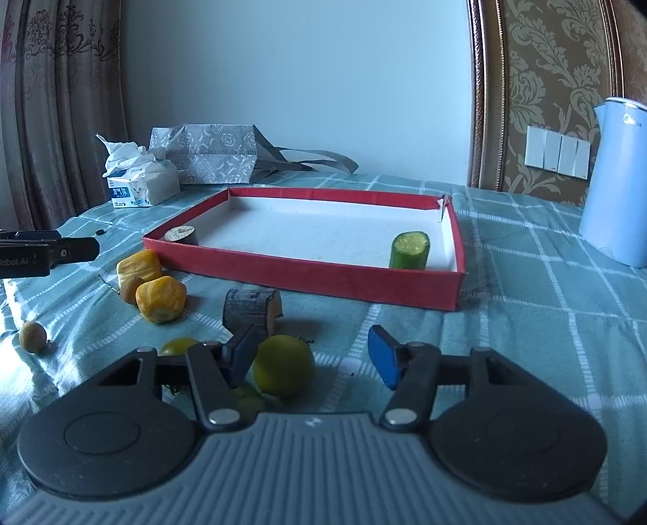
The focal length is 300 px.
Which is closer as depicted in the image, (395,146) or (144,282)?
(144,282)

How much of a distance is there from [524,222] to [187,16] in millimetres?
1130

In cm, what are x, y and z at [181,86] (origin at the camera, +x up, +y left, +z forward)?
(59.3, 45.1, 85.5)

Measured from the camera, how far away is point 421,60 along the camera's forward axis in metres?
0.572

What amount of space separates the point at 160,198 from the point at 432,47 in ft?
2.271

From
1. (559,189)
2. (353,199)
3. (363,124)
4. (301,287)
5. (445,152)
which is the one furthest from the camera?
(363,124)

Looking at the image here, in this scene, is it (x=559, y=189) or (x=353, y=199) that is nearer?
(x=353, y=199)

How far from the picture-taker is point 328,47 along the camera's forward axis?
2.114 ft

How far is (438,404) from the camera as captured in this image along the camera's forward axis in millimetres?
134

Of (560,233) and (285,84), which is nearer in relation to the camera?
(560,233)

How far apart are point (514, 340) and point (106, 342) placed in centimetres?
31.6

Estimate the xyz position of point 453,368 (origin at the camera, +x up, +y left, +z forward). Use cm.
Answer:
(-3.5, -4.4, 8.1)

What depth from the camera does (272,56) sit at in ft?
2.322

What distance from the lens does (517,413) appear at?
48mm

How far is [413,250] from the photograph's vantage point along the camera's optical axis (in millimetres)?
236

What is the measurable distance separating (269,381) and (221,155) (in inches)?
20.39

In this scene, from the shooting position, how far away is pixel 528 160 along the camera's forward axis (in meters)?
0.502

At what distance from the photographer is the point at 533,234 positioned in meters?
0.328

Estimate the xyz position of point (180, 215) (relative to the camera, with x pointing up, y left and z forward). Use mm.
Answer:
(51, 162, 345)

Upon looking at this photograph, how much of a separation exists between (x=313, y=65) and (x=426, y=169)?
1.321 feet

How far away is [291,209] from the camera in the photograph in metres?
0.415

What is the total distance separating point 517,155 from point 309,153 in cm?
45.9

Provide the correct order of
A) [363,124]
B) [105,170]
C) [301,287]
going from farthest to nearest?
1. [105,170]
2. [363,124]
3. [301,287]
